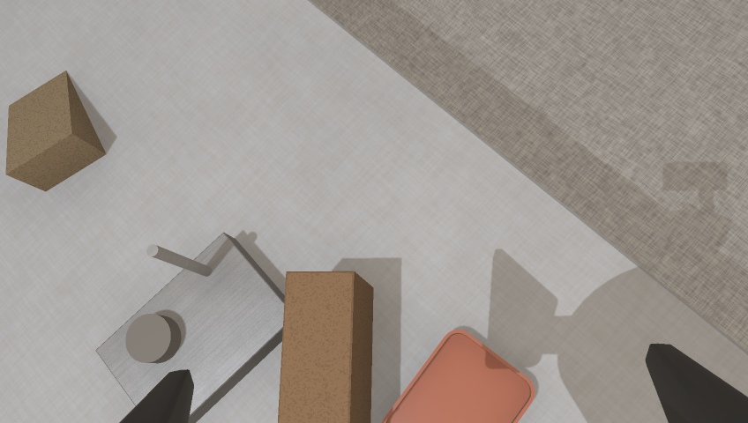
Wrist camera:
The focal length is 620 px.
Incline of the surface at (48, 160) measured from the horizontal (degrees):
90°
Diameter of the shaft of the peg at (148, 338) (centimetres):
2.5 centimetres
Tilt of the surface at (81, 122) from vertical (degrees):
0°
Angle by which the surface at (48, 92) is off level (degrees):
26°
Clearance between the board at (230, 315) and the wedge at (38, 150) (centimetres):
10.0 centimetres
